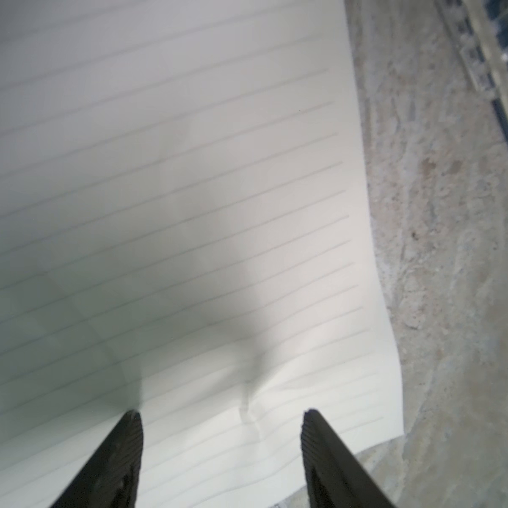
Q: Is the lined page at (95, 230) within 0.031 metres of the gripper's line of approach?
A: no
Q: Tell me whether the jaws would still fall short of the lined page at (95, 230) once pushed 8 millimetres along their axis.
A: yes
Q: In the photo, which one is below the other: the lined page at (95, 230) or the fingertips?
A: the fingertips
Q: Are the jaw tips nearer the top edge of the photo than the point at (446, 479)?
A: yes
